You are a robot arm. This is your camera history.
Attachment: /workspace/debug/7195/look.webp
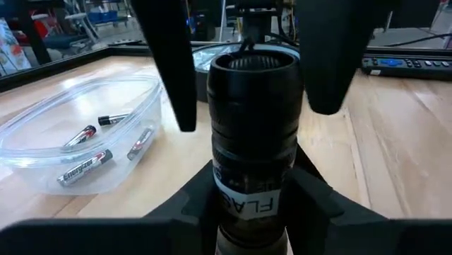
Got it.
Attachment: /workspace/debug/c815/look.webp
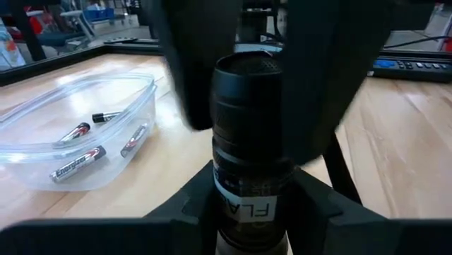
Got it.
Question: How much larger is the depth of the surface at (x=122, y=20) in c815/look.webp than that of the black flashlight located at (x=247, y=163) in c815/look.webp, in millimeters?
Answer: Roughly 3471 mm.

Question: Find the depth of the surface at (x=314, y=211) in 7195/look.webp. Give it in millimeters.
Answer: About 64 mm.

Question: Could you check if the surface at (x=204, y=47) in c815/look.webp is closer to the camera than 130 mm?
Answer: Yes

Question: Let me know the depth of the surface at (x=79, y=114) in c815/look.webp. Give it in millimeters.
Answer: It's 276 mm away.

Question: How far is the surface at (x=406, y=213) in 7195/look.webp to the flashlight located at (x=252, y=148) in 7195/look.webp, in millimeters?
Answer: Close to 137 mm.

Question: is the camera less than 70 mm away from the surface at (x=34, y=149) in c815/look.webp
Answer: No

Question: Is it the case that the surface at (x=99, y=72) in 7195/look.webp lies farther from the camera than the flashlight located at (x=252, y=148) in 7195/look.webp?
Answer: Yes

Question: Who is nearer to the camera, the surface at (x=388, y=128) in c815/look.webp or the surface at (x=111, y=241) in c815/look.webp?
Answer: I'd say the surface at (x=111, y=241) in c815/look.webp.

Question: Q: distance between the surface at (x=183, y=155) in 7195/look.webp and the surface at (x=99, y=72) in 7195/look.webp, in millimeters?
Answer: Best guess: 342 mm.

